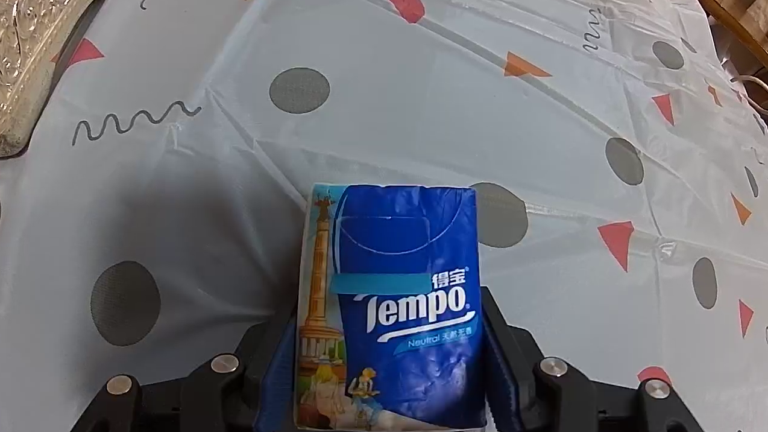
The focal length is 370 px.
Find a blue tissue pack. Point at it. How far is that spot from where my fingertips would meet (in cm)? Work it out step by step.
Where the fingertips would meet: pixel (391, 297), depth ~ 12.9 cm
Blue tissue pack: pixel (388, 320), depth ~ 9.4 cm
Forward = object depth - fingertip depth = 9.4 - 12.9 = -3.5 cm
Right of the fingertips ~ -0.1 cm
Down from the fingertips ~ -0.3 cm
Straight-line distance = sqrt(forward**2 + right**2 + down**2) = sqrt((-3.5)**2 + (-0.1)**2 + (-0.3)**2) = 3.5 cm
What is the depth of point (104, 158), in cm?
12.5
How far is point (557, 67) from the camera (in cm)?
20.4
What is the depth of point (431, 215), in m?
0.107
